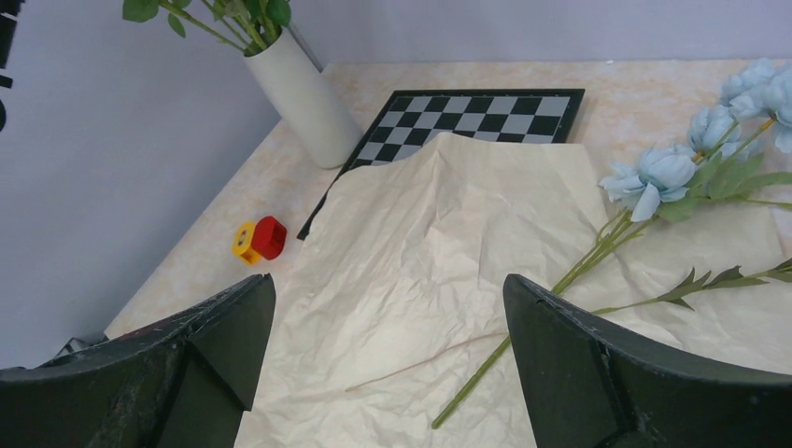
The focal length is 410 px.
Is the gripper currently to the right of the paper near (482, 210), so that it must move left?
No
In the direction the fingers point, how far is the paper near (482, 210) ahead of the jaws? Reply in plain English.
Looking down the gripper's axis, the fingertips are behind the paper near (482, 210) by 23.0 centimetres.
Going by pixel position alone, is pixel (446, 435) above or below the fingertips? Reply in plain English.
In the photo, pixel (446, 435) is below the fingertips.
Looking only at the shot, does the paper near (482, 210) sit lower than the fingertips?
No.
